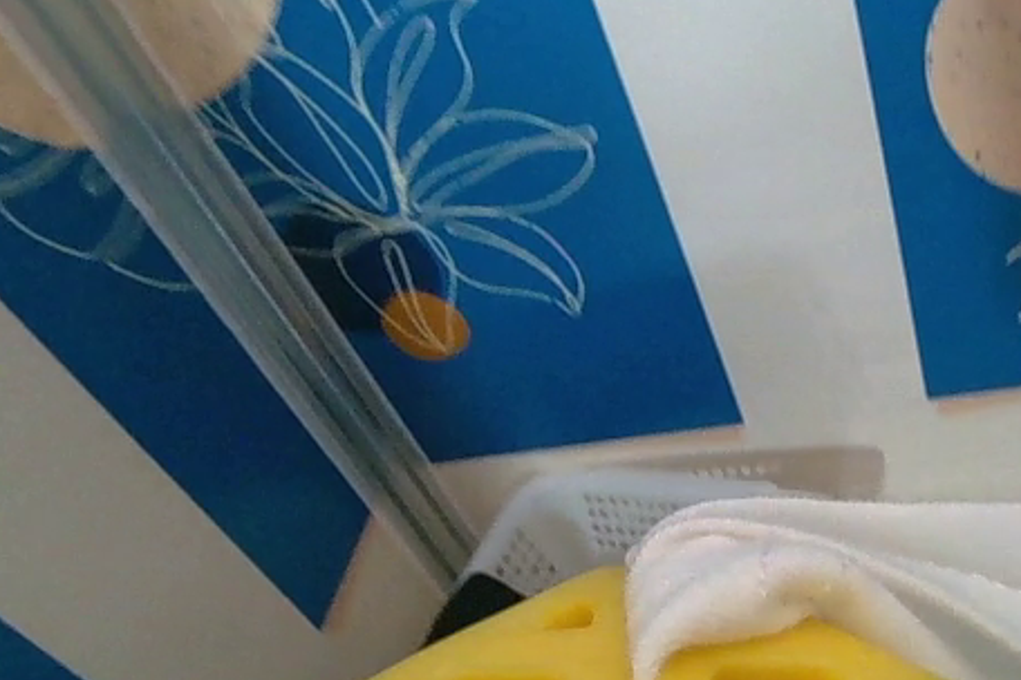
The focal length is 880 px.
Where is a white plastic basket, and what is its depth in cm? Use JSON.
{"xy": [592, 520], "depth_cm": 66.4}
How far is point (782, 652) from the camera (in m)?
0.073
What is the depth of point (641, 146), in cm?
48.5
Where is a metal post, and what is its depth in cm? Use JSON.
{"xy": [189, 204], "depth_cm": 51.6}
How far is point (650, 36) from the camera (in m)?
0.445
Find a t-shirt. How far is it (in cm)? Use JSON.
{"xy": [813, 573], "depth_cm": 8.1}
